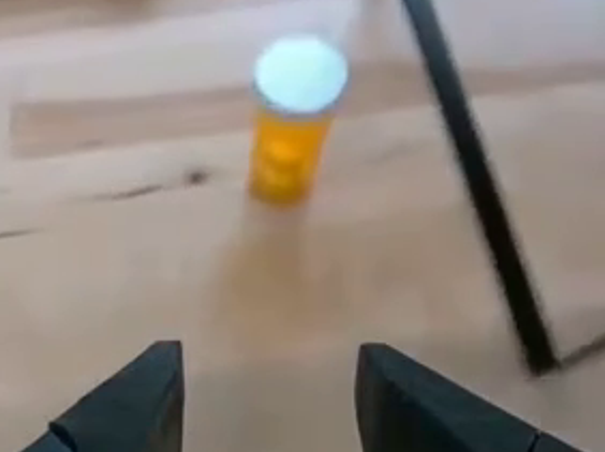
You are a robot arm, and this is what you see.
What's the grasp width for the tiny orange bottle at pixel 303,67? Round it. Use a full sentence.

The breadth of the tiny orange bottle at pixel 303,67 is about 2 cm.

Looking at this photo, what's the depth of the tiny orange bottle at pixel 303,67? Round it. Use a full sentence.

Looking through the camera, the tiny orange bottle at pixel 303,67 is about 20 cm away.

